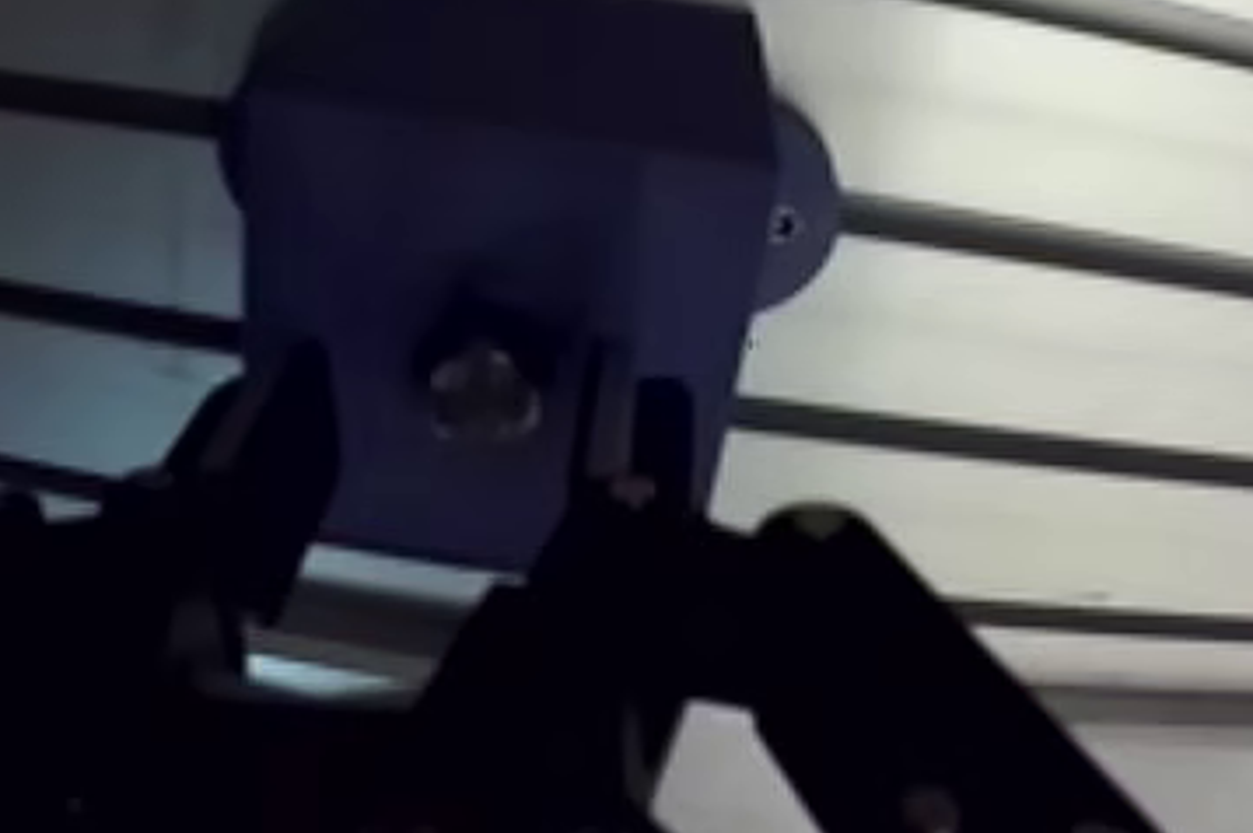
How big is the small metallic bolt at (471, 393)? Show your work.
Real size ≈ 1.6 cm
Endpoints: (428, 393), (537, 393)
Apparent size = 537 − 428 = 109 px
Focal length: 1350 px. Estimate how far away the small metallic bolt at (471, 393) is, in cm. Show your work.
Distance = focal length × real size / apparent size = 1350 × 1.6 / 109 = 19.8 cm
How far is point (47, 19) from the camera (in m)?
0.240
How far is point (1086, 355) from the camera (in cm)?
28.0
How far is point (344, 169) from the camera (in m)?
0.181
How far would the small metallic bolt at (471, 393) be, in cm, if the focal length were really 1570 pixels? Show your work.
Distance = focal length × real size / apparent size = 1570 × 1.6 / 109 = 23.0 cm
